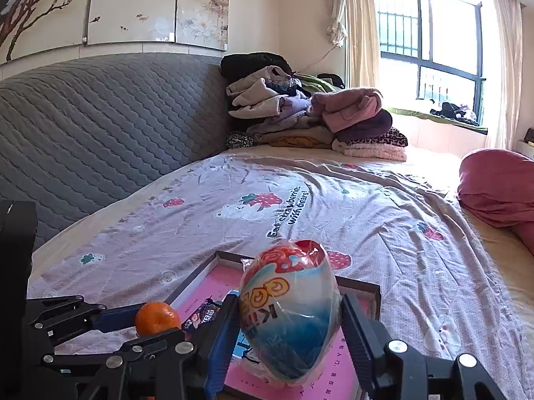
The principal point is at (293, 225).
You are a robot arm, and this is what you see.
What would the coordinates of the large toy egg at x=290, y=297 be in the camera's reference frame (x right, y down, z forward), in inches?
(0.0, 0.9, 3.7)
